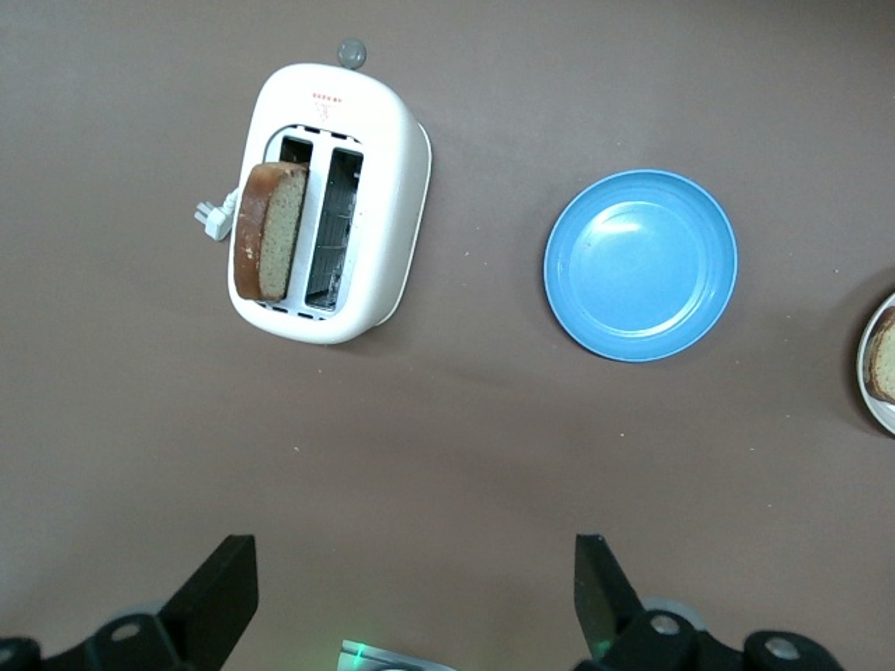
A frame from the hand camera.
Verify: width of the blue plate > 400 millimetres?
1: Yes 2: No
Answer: 2
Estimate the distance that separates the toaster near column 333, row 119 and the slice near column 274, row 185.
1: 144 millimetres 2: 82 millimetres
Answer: 2
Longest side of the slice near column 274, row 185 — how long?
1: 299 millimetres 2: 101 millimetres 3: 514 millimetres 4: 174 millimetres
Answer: 2
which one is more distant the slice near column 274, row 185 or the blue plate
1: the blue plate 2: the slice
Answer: 1
